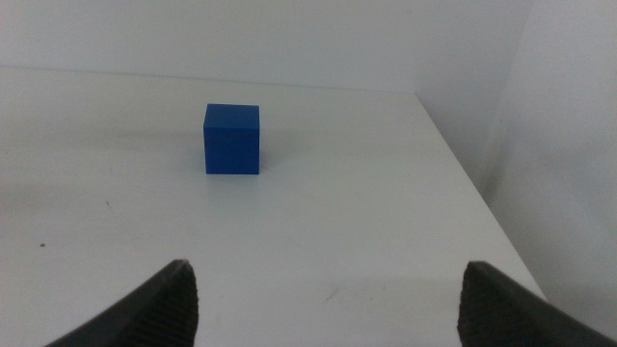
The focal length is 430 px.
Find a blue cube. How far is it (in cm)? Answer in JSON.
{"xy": [232, 120], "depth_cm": 42.1}
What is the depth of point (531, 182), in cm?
58.6
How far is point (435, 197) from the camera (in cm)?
42.8
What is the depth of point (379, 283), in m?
0.319
